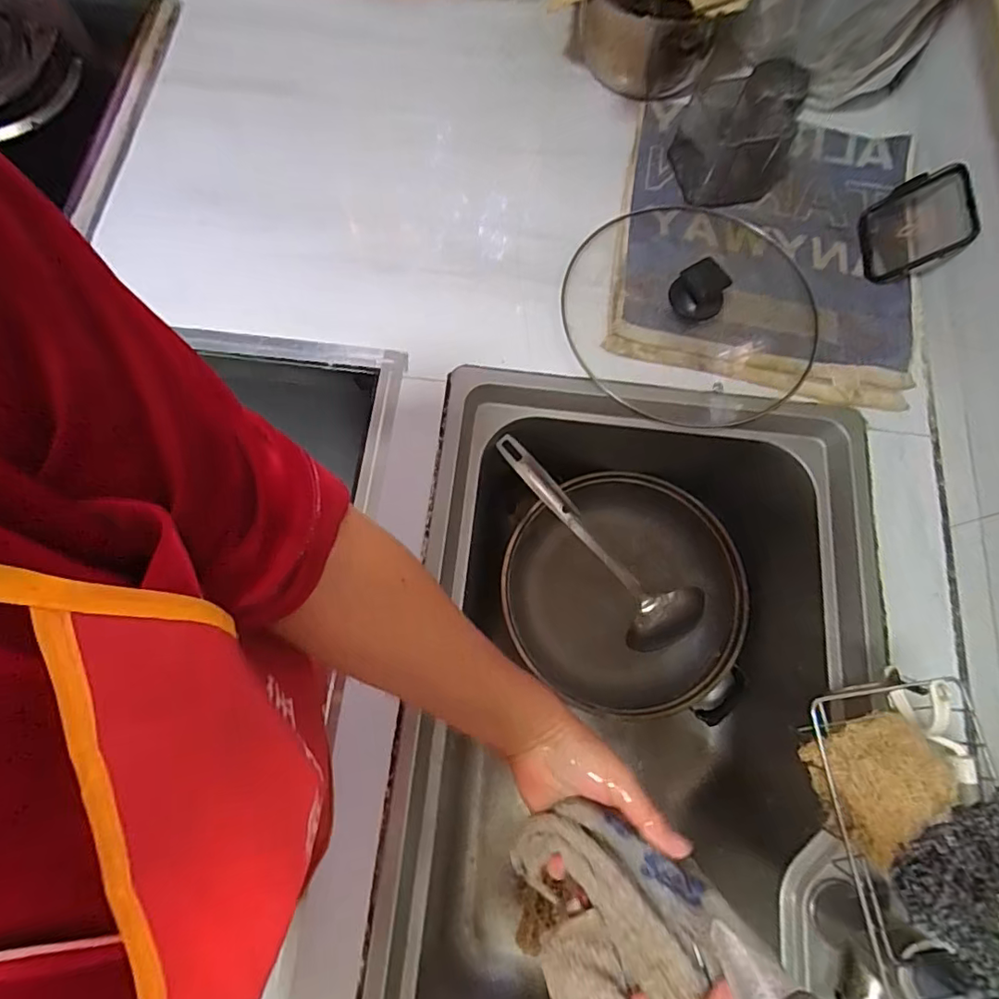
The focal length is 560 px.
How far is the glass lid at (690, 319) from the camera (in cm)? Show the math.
Edge pixels: (561, 317), (818, 317)
Physical span ≈ 27.9 cm
Span in pixels = 818 - 561 = 257 px
Depth = focal length * physical span / span in pixels = 560 * 27.9 / 257 = 60.8 cm
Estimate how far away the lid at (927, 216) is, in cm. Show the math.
Edge pixels: (860, 251), (975, 197)
Physical span ≈ 14.0 cm
Span in pixels = sqrt((975 - 860)^2 + (251 - 197)^2) = 127 px
Depth = focal length * physical span / span in pixels = 560 * 14.0 / 127 = 61.7 cm
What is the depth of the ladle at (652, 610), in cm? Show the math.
Edge pixels: (496, 445), (703, 615)
Physical span ≈ 31.5 cm
Span in pixels = sqrt((703 - 496)^2 + (615 - 445)^2) = 268 px
Depth = focal length * physical span / span in pixels = 560 * 31.5 / 268 = 65.8 cm
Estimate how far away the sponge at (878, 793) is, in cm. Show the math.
Edge pixels: (806, 743), (907, 846)
Physical span ≈ 9.6 cm
Span in pixels = sqrt((907 - 806)^2 + (846 - 743)^2) = 144 px
Depth = focal length * physical span / span in pixels = 560 * 9.6 / 144 = 37.3 cm
